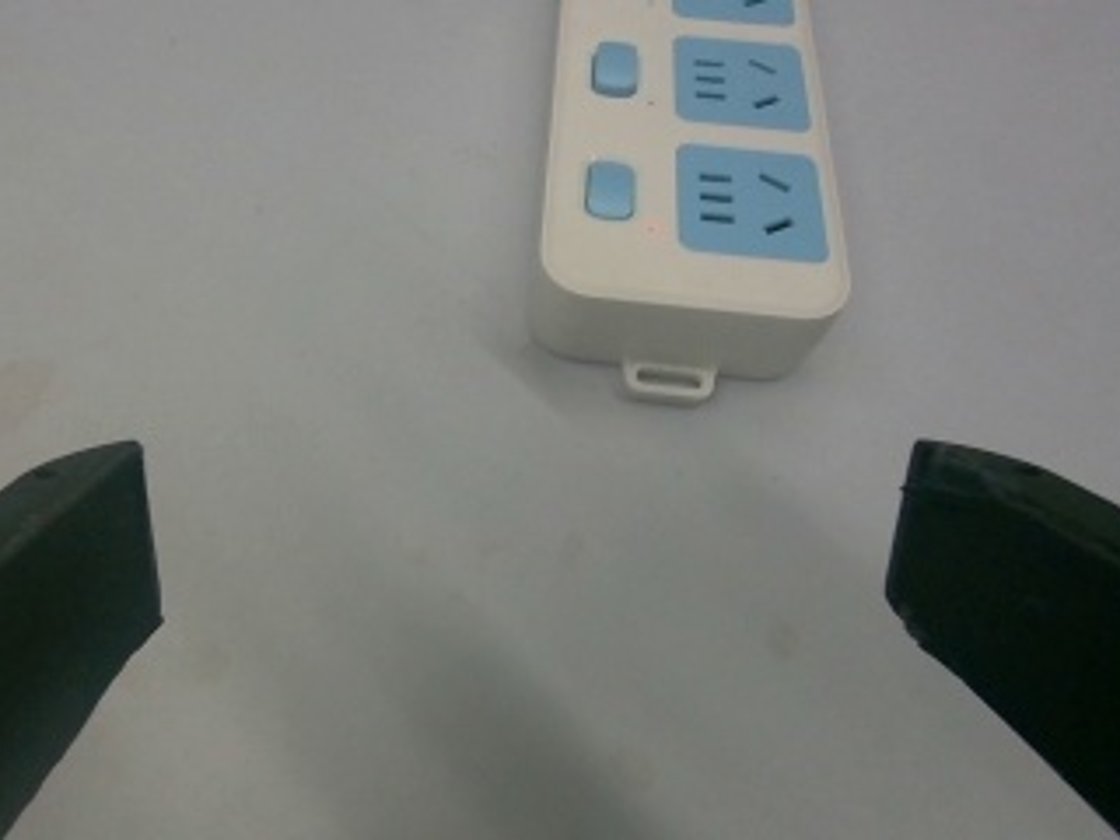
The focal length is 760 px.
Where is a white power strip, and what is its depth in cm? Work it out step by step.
Position in the image: (687, 288)
Endpoints: (547, 201), (834, 201)
Size in pixels = 834 − 547 = 287 px
Real size ≈ 6.8 cm
Depth = focal length × real size / size in pixels = 760 × 6.8 / 287 = 18.0 cm
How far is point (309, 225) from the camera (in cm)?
21.5
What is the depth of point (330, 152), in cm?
22.9
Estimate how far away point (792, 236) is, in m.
0.17
